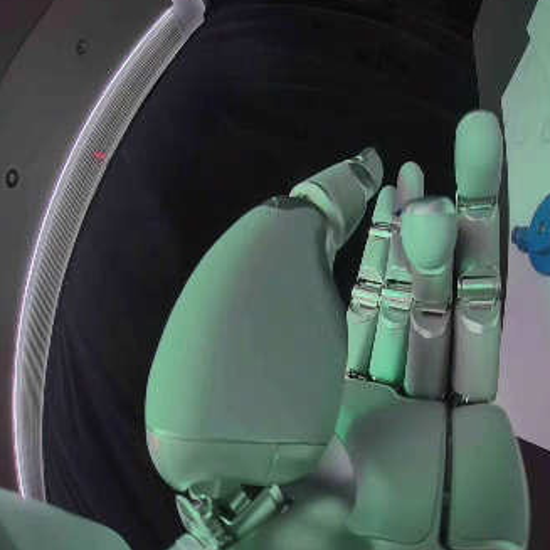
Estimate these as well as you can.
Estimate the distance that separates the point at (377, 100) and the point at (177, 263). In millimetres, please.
822
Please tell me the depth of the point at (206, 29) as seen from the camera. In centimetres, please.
113.0
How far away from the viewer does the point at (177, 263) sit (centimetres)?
76.4
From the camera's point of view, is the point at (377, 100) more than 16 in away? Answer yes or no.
yes
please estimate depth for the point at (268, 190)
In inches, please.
27.5
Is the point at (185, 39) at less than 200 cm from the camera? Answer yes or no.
yes
